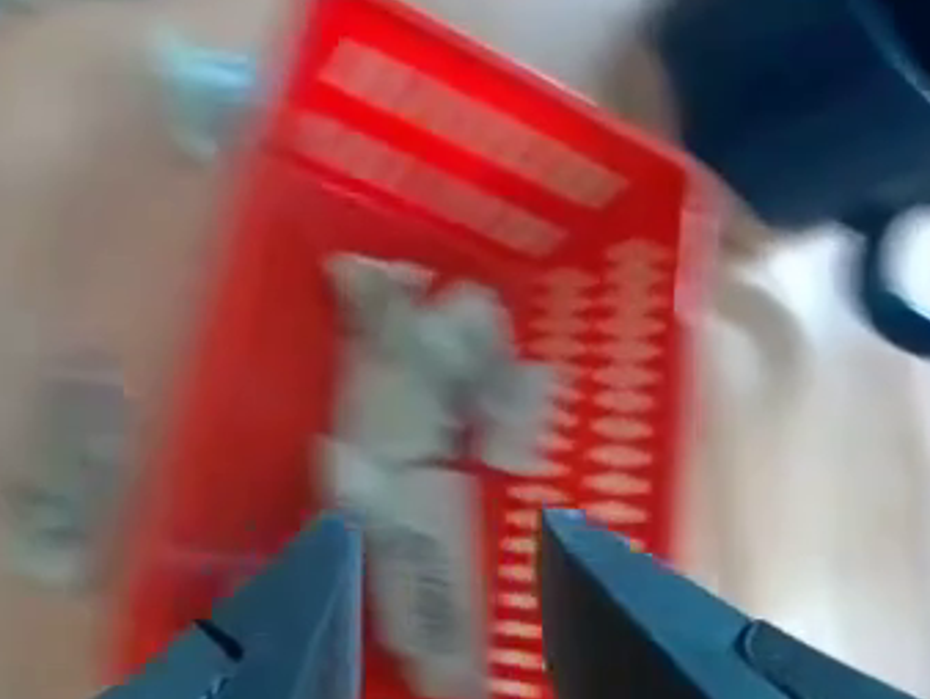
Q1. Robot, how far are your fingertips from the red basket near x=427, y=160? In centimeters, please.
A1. 14.4

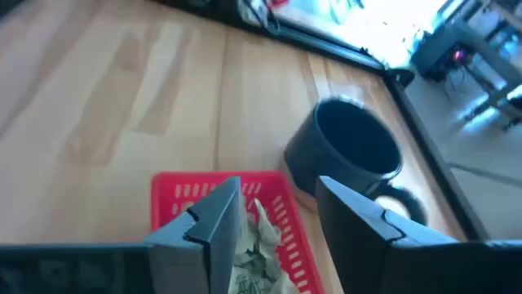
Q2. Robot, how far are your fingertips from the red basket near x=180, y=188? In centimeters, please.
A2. 12.4

